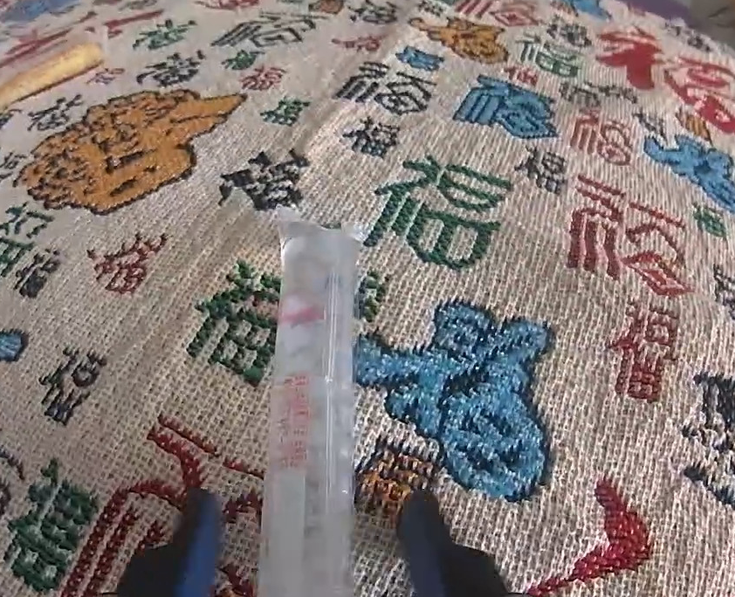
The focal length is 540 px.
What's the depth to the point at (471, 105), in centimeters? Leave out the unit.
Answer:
22.7
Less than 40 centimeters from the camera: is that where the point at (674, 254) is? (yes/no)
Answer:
yes
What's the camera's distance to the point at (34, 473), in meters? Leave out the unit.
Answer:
0.120
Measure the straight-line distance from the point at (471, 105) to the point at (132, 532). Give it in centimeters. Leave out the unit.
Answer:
21.1
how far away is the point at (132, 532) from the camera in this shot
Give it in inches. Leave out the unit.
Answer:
4.4
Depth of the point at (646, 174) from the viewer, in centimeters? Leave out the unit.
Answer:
20.7
